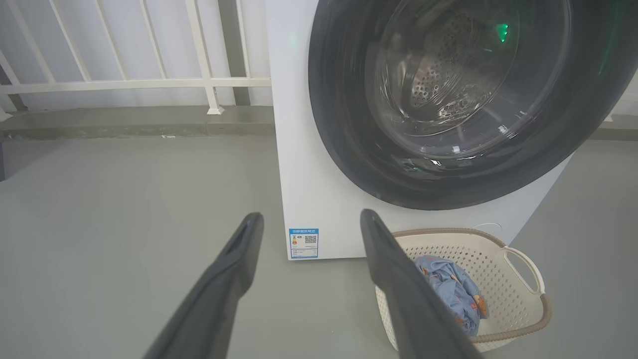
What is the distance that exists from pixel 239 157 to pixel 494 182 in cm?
83.2

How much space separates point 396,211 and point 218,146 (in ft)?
2.686

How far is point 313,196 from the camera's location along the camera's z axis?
46.4cm

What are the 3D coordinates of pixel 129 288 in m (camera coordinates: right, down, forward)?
(-0.410, 0.250, 0.523)

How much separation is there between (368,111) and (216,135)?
89.8cm

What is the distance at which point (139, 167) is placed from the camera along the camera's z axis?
35.49 inches

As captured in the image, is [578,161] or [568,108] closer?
[568,108]

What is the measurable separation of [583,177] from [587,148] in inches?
13.55

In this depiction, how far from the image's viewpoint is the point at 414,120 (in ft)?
1.453

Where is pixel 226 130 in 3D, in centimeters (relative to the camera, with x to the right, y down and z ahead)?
(-40.2, -19.1, 108.0)

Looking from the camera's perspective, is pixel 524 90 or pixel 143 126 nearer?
pixel 524 90

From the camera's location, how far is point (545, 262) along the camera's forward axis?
0.604m

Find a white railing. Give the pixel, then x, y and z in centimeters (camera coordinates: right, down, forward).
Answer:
(149, 82), at (-70.5, -38.4, 101.1)

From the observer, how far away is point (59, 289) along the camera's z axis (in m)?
0.508

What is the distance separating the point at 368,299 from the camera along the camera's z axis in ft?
1.720

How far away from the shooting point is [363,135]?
38.4 centimetres

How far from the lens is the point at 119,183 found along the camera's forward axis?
2.677 feet

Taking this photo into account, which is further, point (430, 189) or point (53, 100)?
point (53, 100)
